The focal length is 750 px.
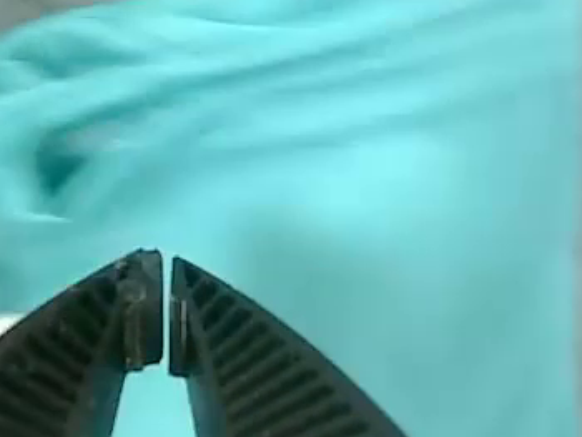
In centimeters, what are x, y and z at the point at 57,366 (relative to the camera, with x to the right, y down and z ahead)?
(-3.1, 2.0, 10.0)

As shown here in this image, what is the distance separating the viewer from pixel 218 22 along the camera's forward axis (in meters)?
0.160

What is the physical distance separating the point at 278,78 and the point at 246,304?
0.064m

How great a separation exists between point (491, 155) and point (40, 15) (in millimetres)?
110

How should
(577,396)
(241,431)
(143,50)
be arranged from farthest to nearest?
1. (577,396)
2. (143,50)
3. (241,431)

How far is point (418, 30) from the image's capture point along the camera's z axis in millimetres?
169

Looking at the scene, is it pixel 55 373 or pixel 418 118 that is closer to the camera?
pixel 55 373

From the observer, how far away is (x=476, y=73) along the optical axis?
17.6cm

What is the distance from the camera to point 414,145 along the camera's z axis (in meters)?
0.176

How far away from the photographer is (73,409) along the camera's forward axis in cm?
9.4

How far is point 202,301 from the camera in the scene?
0.123 metres

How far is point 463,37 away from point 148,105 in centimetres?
7.3

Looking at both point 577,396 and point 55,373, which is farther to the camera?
point 577,396

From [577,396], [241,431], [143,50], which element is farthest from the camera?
[577,396]

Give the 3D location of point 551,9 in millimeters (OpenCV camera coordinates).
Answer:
(62, -50, 183)

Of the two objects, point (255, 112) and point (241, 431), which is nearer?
point (241, 431)

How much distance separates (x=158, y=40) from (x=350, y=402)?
9.2cm

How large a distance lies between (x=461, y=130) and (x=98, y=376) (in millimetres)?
108

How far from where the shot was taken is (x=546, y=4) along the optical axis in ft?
0.599

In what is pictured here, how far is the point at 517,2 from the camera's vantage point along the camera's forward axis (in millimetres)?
178

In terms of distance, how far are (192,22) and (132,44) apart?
0.045 ft

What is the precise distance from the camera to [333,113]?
6.68 inches

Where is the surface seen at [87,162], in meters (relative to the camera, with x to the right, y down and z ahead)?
(-0.045, -0.012, 0.161)
